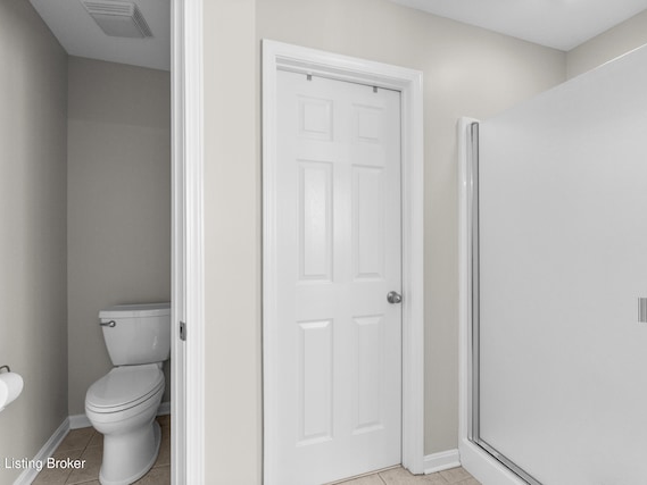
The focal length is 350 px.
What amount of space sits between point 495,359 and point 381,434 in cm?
73

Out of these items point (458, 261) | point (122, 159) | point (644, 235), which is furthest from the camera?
point (122, 159)

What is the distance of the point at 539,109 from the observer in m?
1.64

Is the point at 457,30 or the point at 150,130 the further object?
the point at 150,130

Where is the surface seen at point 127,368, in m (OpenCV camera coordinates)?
(-1.22, 0.79, 2.21)

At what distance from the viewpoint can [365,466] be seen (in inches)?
73.8

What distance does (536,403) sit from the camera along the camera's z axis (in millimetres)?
1652

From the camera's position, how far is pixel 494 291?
1.90 m

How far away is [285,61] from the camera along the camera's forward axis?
1.67 m

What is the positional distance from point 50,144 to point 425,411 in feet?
8.71

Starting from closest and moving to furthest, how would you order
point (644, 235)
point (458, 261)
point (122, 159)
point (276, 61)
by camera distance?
1. point (644, 235)
2. point (276, 61)
3. point (458, 261)
4. point (122, 159)

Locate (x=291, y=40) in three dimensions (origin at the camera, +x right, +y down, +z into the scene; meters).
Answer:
(-0.15, -0.95, 1.67)

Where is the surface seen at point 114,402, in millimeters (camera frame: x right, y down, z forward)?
(-1020, 782, 1728)

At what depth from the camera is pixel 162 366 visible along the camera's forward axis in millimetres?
2395

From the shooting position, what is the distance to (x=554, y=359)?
1567 mm

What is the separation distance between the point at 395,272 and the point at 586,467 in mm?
1124

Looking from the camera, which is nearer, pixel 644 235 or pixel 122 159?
pixel 644 235

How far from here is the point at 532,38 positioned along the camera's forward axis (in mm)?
2178

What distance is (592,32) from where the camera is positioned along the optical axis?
6.96ft

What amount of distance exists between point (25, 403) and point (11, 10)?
194 cm

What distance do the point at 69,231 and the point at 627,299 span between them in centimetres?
302

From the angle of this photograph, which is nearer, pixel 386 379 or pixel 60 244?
pixel 386 379

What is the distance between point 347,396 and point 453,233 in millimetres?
1062
